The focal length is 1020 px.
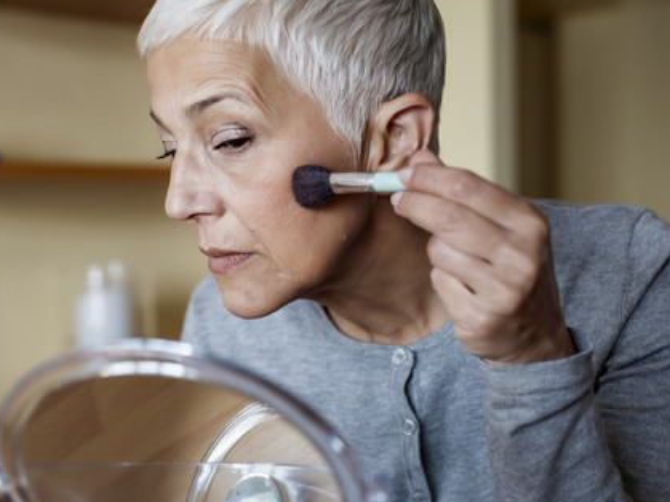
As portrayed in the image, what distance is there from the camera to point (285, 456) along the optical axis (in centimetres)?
56

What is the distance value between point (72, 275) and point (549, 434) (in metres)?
1.91

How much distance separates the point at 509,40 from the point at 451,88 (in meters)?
0.20

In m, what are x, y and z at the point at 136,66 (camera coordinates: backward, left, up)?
(-2.54, 0.50, 0.46)

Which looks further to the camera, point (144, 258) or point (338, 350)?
point (144, 258)

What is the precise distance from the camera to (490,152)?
8.91ft

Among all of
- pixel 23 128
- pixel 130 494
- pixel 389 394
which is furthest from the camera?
pixel 23 128

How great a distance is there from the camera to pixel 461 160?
2.79 meters

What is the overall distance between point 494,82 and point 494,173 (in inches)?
9.5

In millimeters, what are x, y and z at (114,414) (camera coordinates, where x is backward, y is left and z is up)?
(-544, 119, -88)

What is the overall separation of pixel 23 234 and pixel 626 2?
235 cm

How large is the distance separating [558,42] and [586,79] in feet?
0.60

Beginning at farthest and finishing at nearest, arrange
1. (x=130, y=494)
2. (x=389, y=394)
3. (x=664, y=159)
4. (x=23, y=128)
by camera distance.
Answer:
(x=664, y=159), (x=23, y=128), (x=389, y=394), (x=130, y=494)

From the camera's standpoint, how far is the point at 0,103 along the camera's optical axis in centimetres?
225

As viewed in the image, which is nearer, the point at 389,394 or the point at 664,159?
the point at 389,394

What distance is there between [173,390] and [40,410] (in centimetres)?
8

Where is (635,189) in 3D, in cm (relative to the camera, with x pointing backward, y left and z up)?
(-365, -106, 22)

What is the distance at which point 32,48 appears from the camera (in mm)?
2314

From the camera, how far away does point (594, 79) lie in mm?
3717

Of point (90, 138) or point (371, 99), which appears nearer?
point (371, 99)

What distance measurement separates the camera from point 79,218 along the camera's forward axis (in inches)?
95.9

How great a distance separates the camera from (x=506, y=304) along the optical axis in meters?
0.62

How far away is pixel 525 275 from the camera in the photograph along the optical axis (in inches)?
24.4
